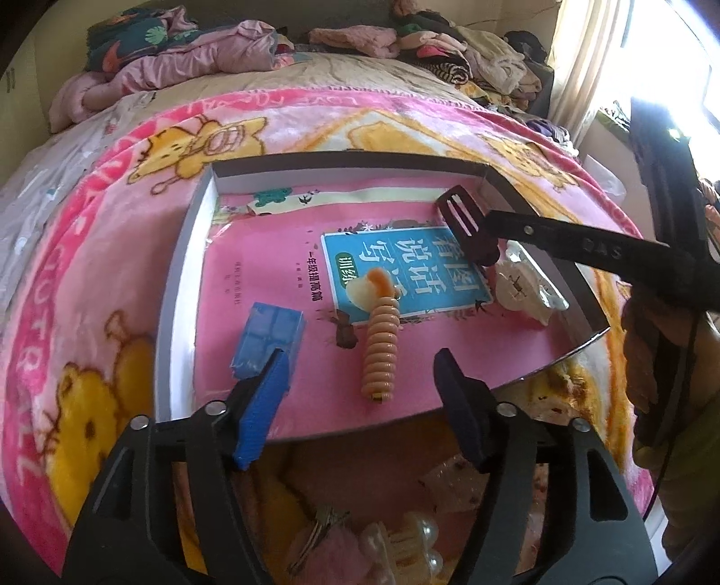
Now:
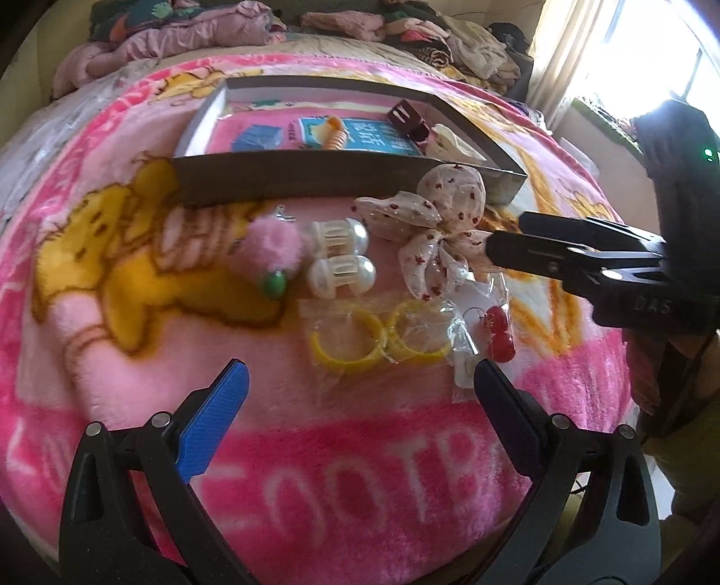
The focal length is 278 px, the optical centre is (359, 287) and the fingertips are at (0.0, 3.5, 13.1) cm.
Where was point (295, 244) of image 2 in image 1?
[362, 573]
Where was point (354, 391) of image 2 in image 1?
out of view
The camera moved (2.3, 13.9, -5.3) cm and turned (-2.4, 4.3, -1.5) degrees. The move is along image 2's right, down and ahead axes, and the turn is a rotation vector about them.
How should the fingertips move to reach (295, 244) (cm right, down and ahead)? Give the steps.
In image 1: (362, 573)
Lens distortion: too large to triangulate
Depth by eye ≈ 12.8 cm
Right of the camera = (x - centre x) × depth / focal length = (295 - 359) × 12.8 / 278 = -2.9 cm
Down from the camera = (y - centre y) × depth / focal length = (244 - 287) × 12.8 / 278 = -2.0 cm
From the fingertips = (right, down, depth) - fingertips = (-2.9, -2.0, 12.8) - (0.0, 3.5, 13.1) = (-2.9, -5.5, -0.3) cm
Between the fingers? no
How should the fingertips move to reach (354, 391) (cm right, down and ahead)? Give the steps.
In image 1: out of view, so can't triangulate
Depth by eye ≈ 12.7 cm
Right of the camera ≈ -0.2 cm
Down from the camera ≈ 5.0 cm
From the fingertips = (right, down, depth) - fingertips = (-0.2, 5.0, 12.7) - (0.0, 3.5, 13.1) = (-0.2, 1.5, -0.4) cm
Between the fingers? maybe
